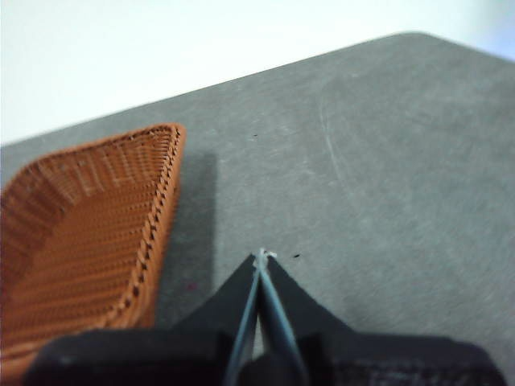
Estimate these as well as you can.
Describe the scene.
A dark gripper reaches in from the bottom over a worn grey surface with a few small marks and specks. An empty orange-brown woven basket sits on the left, and the background beyond the surface is pale.
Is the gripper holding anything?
No, the gripper doesn't appear to be holding anything.
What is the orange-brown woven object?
It is a basket with a woven look.
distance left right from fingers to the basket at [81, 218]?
197 millimeters left
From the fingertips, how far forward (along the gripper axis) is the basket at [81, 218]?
243 millimeters
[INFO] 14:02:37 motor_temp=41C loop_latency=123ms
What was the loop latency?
123 ms
